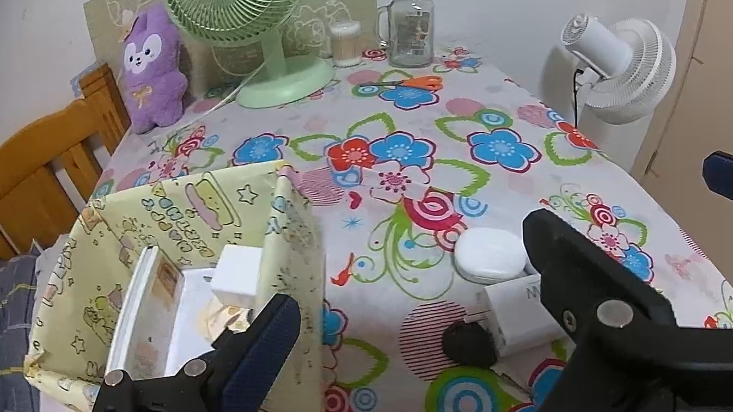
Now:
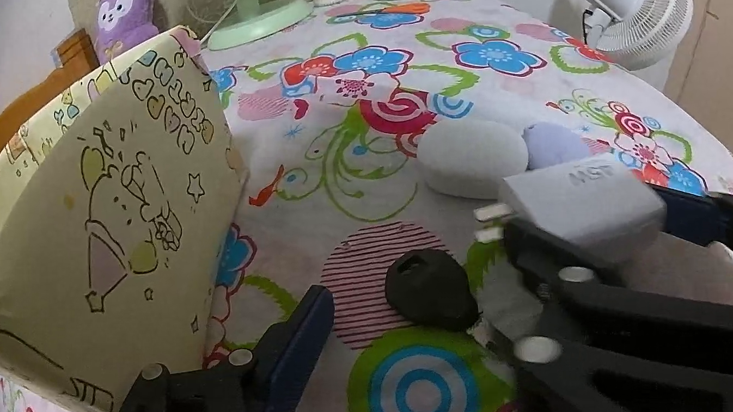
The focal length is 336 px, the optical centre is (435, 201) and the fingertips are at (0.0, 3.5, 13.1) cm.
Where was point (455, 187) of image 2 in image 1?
[478, 277]
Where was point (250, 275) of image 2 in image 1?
[348, 338]
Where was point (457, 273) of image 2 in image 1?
[484, 335]
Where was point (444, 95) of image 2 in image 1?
[466, 196]
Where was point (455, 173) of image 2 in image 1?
[478, 270]
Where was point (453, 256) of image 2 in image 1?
[481, 325]
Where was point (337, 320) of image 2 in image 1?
[413, 363]
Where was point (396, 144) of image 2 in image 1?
[435, 240]
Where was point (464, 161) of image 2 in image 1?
[484, 262]
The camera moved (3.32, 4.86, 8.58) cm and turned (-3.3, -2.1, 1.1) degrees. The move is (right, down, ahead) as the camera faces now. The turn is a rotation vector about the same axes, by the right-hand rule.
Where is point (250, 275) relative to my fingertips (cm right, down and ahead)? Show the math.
Same point in image 1: (348, 338)
Lens distortion: too large to triangulate
Estimated depth ≈ 13.2 cm
Right of the camera ≈ -8.3 cm
Down from the camera ≈ 3.3 cm
Offset = (right, down, depth) − fingertips = (-8.3, 3.3, 13.2) − (0.0, 3.5, 13.1) = (-8.3, -0.2, 0.1) cm
Between the fingers? no
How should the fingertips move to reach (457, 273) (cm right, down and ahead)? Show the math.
Same point in image 1: (484, 335)
Lens distortion: too large to triangulate
Estimated depth ≈ 12.6 cm
Right of the camera = (x − centre x) × depth ÷ focal length = (457 − 435) × 12.6 ÷ 336 = 0.8 cm
Down from the camera = (y − centre y) × depth ÷ focal length = (273 − 201) × 12.6 ÷ 336 = 2.7 cm
Offset = (right, down, depth) − fingertips = (0.8, 2.7, 12.6) − (0.0, 3.5, 13.1) = (0.8, -0.8, -0.5) cm
Between the fingers? yes
